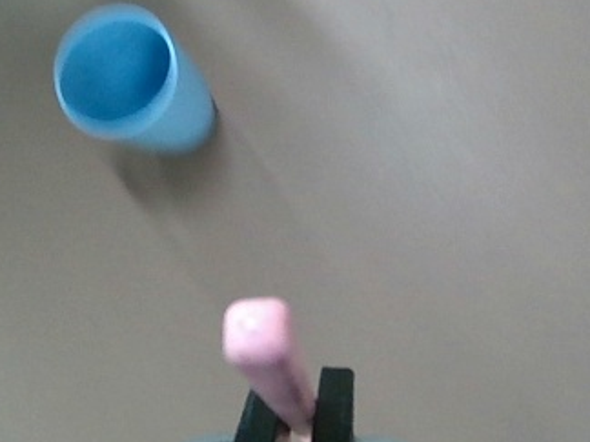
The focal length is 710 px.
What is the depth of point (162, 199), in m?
0.508
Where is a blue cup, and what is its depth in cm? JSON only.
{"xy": [128, 86], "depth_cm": 50.7}
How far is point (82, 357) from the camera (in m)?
0.494
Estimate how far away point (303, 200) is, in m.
0.492
